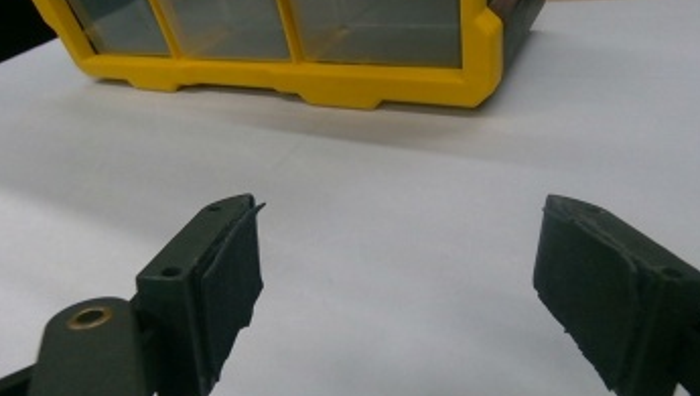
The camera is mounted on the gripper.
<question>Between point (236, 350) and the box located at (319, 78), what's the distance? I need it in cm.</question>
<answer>approximately 18.6 cm</answer>
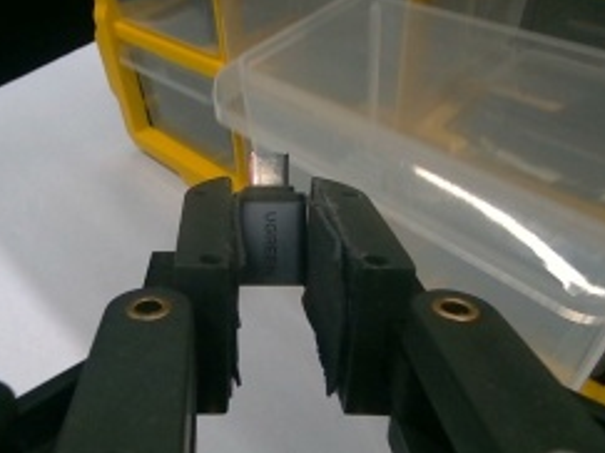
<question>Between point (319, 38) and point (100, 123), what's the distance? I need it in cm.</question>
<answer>approximately 37.8 cm</answer>
